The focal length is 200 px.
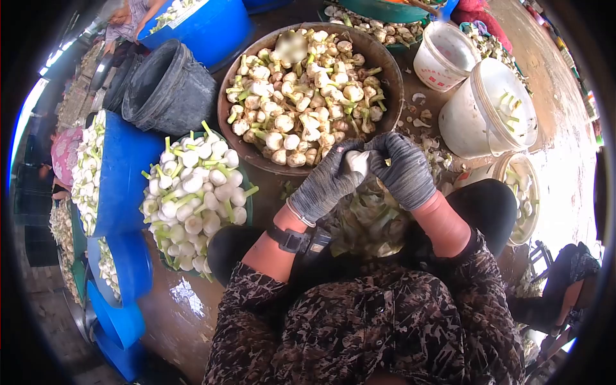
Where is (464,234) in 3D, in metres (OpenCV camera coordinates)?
(0.252, 0.062, 0.243)

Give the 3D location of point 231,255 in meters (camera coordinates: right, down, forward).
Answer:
(-0.152, 0.116, 0.354)

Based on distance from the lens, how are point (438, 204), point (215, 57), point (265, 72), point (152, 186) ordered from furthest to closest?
point (215, 57) > point (265, 72) > point (152, 186) > point (438, 204)

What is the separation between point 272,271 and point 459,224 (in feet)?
1.031

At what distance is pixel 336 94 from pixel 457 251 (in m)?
0.533

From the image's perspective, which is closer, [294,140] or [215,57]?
[294,140]

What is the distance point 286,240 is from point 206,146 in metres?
0.464

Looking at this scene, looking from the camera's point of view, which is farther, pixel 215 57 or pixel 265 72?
pixel 215 57

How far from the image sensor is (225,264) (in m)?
0.352

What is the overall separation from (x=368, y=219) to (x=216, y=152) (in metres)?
0.514

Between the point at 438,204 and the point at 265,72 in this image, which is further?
the point at 265,72

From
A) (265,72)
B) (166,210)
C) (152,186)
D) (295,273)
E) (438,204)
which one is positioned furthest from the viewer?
(265,72)

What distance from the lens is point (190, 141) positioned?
571mm

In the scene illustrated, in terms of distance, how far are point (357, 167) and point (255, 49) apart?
0.705 metres

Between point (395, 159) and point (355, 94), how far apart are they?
1.340ft

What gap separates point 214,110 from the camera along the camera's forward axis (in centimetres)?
69.2

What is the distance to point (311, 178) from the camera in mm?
295

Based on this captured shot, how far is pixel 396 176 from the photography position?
264 mm

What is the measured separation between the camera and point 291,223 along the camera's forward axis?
0.298 m

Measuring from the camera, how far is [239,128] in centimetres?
61.2

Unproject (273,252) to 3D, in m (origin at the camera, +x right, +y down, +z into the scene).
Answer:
(-0.056, 0.089, 0.299)

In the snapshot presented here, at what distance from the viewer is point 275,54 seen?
1.927 ft

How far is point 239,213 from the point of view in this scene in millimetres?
581
